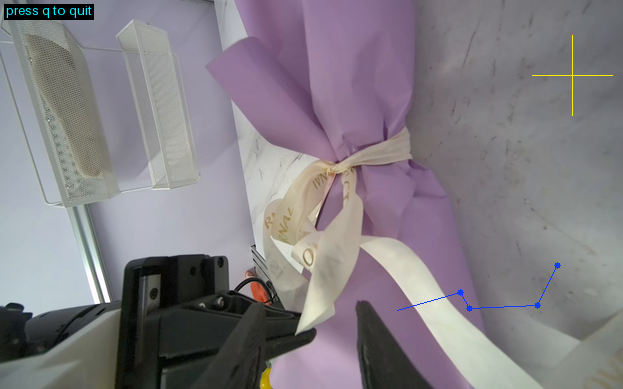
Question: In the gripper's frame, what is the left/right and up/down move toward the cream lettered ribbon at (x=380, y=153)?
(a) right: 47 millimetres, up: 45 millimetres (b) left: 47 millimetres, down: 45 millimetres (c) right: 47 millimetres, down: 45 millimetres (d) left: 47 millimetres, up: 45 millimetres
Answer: a

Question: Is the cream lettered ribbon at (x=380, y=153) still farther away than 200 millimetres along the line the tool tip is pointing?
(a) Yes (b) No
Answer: b

